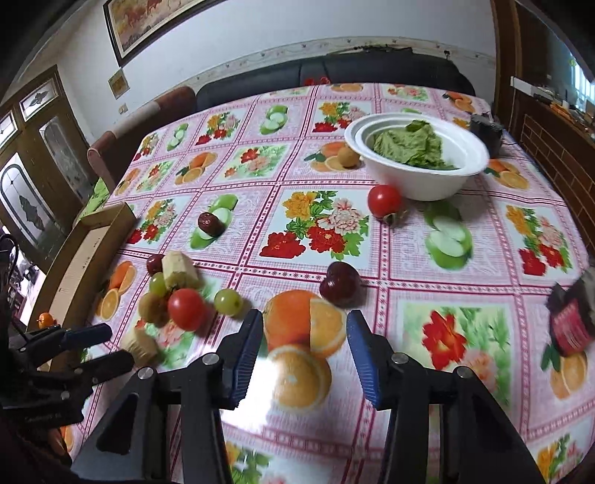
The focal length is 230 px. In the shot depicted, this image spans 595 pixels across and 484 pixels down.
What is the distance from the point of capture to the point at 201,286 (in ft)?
0.649

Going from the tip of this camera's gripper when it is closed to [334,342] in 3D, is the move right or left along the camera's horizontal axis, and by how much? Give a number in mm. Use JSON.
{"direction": "right", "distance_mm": 20}

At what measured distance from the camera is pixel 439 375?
0.068 metres

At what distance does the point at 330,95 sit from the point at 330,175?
0.234 metres

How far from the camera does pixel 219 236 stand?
0.234 metres

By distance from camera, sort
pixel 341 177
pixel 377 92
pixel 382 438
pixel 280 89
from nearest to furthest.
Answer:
pixel 382 438 < pixel 341 177 < pixel 377 92 < pixel 280 89

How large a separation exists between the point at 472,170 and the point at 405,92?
1.058ft

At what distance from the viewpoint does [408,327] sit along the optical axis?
141mm

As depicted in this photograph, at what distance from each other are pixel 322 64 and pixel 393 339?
1455 mm

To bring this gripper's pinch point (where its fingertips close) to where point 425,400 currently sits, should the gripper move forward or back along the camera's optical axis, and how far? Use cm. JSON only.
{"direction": "back", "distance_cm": 7.6}

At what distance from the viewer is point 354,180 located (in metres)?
0.244

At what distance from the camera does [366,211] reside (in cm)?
21.4

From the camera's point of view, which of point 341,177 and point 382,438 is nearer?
point 382,438

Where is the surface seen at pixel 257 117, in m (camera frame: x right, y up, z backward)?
(-0.089, 0.269, -0.377)

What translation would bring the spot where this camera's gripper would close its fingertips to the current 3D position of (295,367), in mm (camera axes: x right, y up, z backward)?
(-7, -37, -11)

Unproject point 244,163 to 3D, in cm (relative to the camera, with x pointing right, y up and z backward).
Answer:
(-8.9, 14.1, -31.9)

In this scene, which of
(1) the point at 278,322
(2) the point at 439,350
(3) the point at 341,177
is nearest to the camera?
(2) the point at 439,350

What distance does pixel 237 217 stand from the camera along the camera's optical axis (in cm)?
24.5

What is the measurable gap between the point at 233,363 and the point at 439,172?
0.184 meters

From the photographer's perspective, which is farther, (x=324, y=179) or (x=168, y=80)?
(x=168, y=80)

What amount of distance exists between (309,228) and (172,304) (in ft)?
0.455

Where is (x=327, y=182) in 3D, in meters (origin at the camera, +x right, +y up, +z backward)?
(0.027, 0.084, -0.250)

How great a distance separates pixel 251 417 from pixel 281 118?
17.00 inches

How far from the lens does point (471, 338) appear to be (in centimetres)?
12.2

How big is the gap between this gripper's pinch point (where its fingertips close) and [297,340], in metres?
0.032

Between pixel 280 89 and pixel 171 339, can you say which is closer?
pixel 171 339

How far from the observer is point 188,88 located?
1.331m
